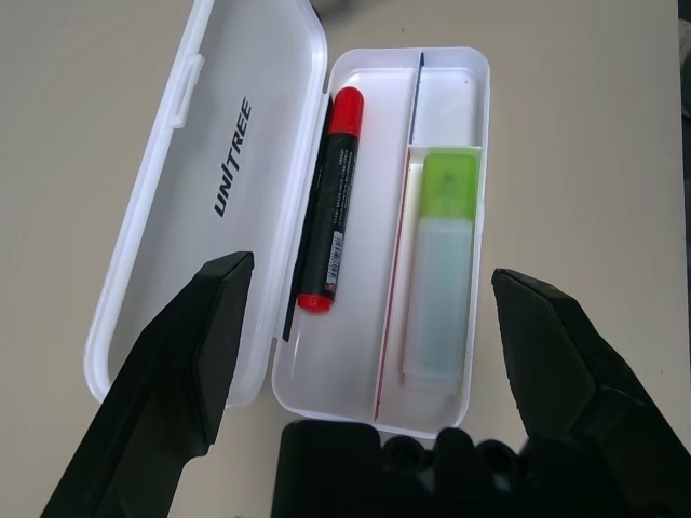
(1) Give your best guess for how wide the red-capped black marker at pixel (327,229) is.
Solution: 1.6 cm.
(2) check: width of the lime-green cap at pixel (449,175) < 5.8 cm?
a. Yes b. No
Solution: a
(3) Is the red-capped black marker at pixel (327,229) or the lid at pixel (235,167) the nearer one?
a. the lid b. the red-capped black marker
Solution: a
